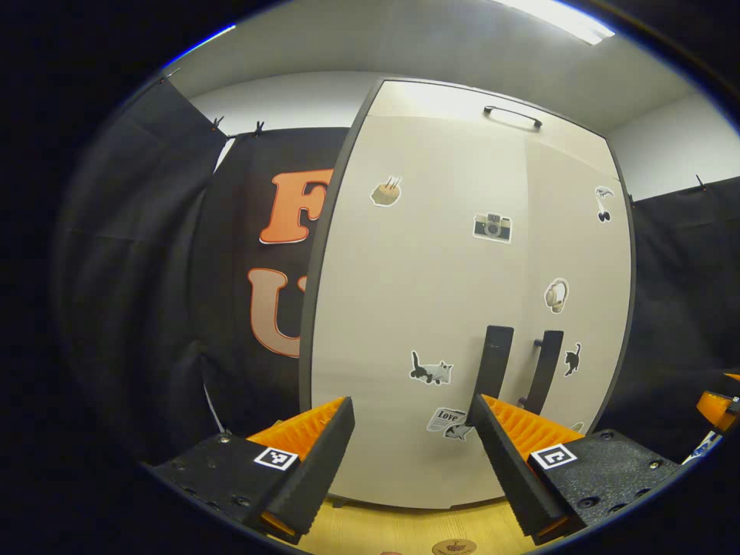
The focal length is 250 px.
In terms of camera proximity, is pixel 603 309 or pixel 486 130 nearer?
pixel 603 309

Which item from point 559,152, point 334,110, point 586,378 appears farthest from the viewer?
point 334,110

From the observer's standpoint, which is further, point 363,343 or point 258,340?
point 258,340

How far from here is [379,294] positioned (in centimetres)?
32.0

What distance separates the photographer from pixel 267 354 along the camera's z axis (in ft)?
2.709

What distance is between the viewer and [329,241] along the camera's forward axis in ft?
1.101

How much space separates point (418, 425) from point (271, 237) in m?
0.820

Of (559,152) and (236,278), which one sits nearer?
(559,152)

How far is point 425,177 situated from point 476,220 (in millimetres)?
105

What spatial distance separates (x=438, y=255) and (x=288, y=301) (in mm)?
650

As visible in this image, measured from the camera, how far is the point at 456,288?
31.2 cm

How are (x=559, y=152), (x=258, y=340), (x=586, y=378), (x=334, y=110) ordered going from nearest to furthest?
(x=586, y=378) → (x=559, y=152) → (x=258, y=340) → (x=334, y=110)

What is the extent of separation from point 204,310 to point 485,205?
3.099 ft

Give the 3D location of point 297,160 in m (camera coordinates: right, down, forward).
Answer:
(-0.334, -0.557, 0.916)

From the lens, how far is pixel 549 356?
0.245 metres

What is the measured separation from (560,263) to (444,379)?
0.272 m

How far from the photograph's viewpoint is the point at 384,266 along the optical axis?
32.3 centimetres

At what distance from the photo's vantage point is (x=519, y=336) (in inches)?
11.61

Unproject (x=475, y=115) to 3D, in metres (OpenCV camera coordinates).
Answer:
(0.186, -0.365, 0.349)

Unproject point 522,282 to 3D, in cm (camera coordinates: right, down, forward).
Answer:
(21.6, 0.8, 30.3)

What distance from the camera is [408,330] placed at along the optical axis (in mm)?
311

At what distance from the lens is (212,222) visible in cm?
80.5

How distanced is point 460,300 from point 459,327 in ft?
0.136
